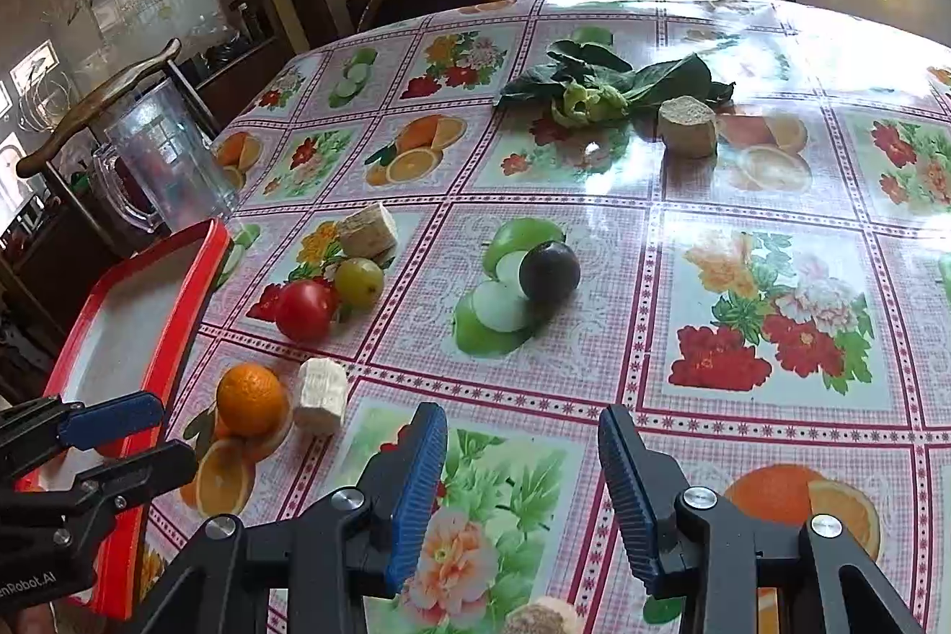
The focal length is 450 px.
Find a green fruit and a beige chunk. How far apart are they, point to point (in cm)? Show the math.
Green fruit: at (525, 231), depth ≈ 23.4 cm
Beige chunk: at (686, 117), depth ≈ 22.9 cm
Difference in the image plane ≈ 11.6 cm
Depth difference = 23.4 - 22.9 = 0.5 cm
Distance = √(difference in the image plane² + depth difference²) = √(11.6² + 0.5²) = 11.6 cm
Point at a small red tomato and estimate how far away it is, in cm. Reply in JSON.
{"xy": [305, 306], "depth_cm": 20.1}
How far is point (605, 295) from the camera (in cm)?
19.5
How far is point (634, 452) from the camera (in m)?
0.093
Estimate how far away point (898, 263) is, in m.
0.163
